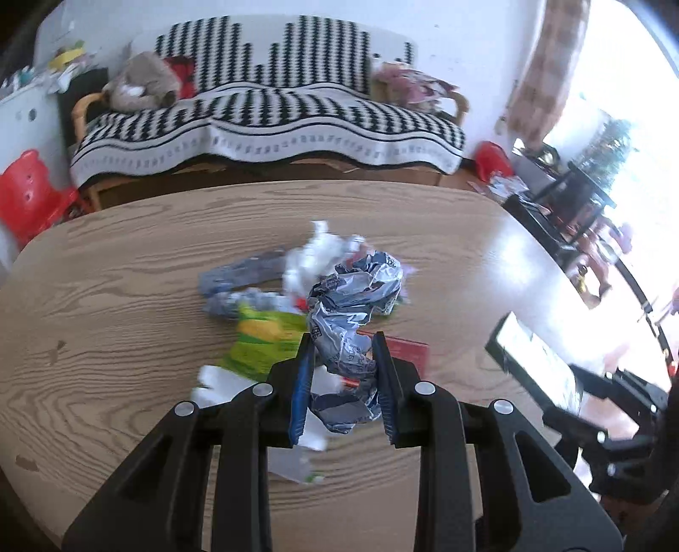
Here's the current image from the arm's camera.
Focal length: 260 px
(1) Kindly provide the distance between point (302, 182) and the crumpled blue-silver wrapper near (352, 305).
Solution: ~38.0 centimeters
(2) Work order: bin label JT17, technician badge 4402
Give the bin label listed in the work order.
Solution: JT17
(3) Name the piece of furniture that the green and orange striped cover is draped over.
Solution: A sofa, but the cover is black and white.
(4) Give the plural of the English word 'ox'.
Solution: Oxen
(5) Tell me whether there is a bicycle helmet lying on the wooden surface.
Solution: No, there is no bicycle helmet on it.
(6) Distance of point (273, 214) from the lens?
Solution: ~36.7 centimeters
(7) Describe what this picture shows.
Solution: A black gripper holds a crumpled silvery wrapper above a wood-grain surface scattered with other wrappers, with a sofa against the wall behind.
